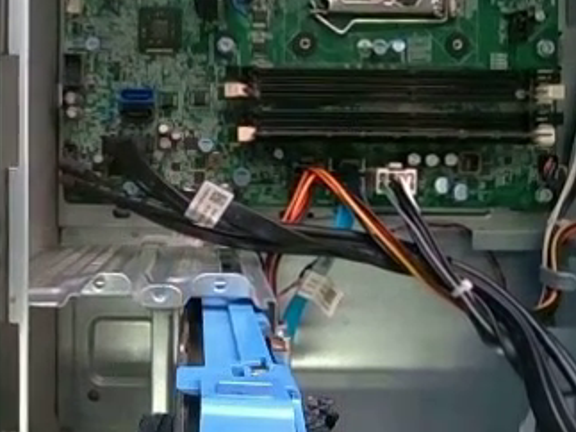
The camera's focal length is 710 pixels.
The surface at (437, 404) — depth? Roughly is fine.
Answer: In this image, the depth of the surface at (437, 404) is roughly 39 centimeters.
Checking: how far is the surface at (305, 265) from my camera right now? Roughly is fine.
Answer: The surface at (305, 265) lies at roughly 32 centimeters from the camera.
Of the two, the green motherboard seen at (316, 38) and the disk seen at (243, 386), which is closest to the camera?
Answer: In the depth comparison of the green motherboard seen at (316, 38) and the disk seen at (243, 386), the closer one is the disk.
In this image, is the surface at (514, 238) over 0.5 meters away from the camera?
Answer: no
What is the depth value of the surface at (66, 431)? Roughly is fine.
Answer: The camera sees the surface at (66, 431) at a depth of 36 centimeters.
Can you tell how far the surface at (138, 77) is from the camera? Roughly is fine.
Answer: Seen from the camera, the surface at (138, 77) lies at a depth of 34 centimeters.
